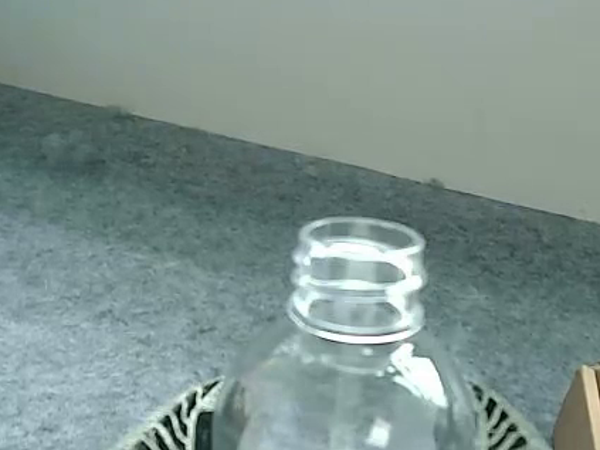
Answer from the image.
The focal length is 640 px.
* **camera range to the surface at (396, 67):** 438 mm
* **the surface at (156, 175) range from camera:** 433 mm
* **est. distance the surface at (156, 175) to the pale wall at pixel (419, 40):** 194 mm
* **range to the pale wall at pixel (419, 40):** 425 mm
* **the surface at (17, 422) distance from lens:** 254 mm
* **the surface at (277, 77) range from camera:** 464 mm
